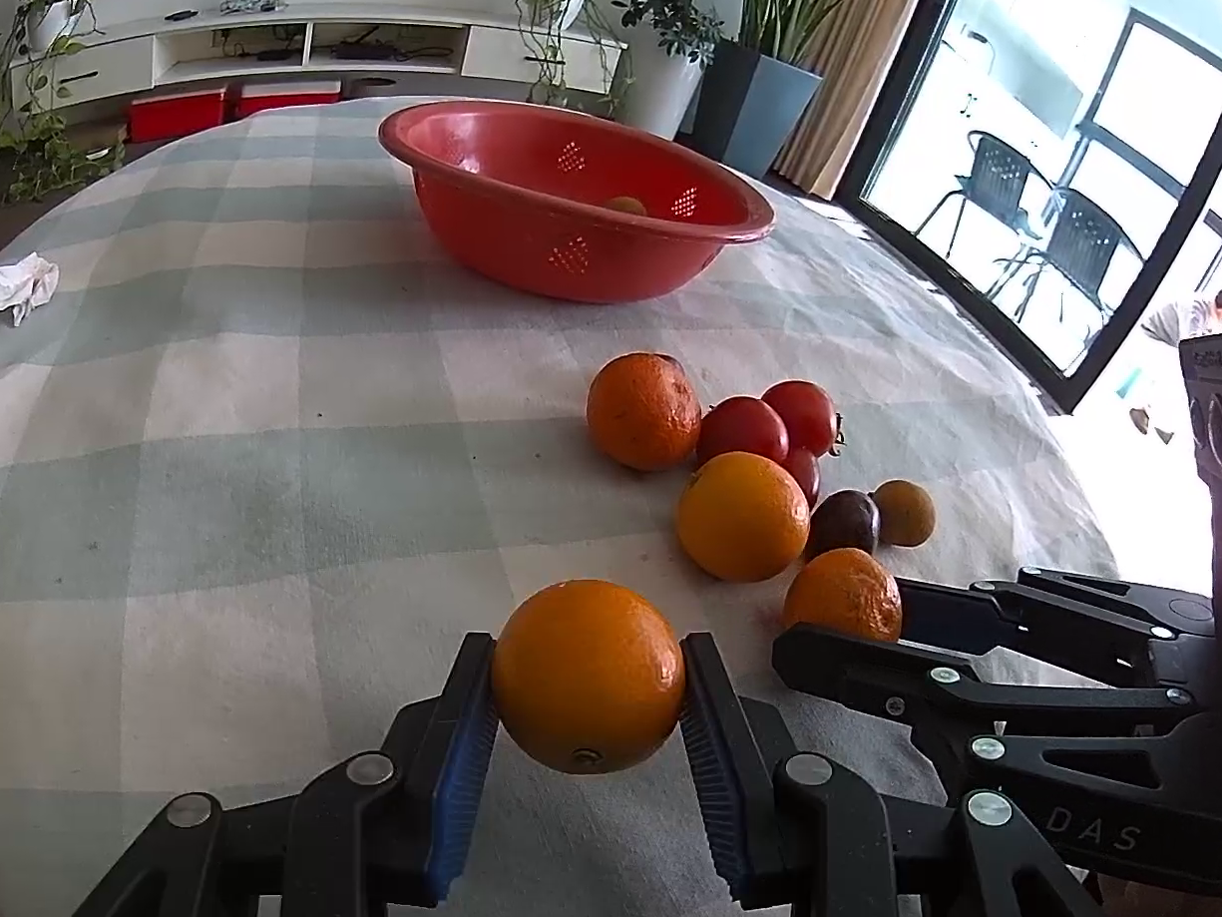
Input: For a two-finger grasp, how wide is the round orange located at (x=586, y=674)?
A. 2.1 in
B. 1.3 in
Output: B
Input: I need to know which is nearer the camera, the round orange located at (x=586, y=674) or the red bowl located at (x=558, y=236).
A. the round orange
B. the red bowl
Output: A
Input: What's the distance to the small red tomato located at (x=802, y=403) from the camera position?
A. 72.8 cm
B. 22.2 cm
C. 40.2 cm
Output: B
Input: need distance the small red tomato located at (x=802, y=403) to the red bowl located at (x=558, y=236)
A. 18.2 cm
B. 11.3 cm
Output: B
